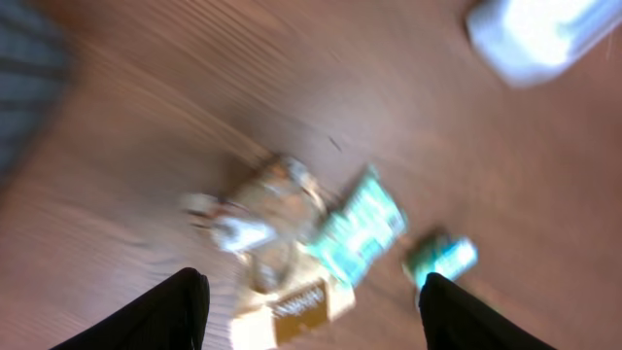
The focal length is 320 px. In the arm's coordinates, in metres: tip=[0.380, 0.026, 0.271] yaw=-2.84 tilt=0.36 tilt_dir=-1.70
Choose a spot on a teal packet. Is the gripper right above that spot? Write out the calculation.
Teal packet: at (362, 229)
Where the gripper would land: (274, 173)
Gap right in the image ≈ 0.100 m
Gap up in the image ≈ -0.065 m
Image right, in the arm's axes = (cos(yaw), sin(yaw)) = (cos(-2.84), sin(-2.84)) = (-0.955, -0.297)
Image up, in the arm's axes = (-sin(yaw), cos(yaw)) = (0.297, -0.955)
Move = gap right × image right + gap up × image up = 0.100 × (-0.955, -0.297) + (-0.065) × (0.297, -0.955) = (-0.115, 0.032) m
New position = tip + move = (0.380, 0.026) + (-0.115, 0.032) = (0.265, 0.058) m
Distance to move = √((-0.115)² + 0.032²) = 0.119 m
Lined up (within 0.02 m)? 0.119 ≥ 0.02, so no
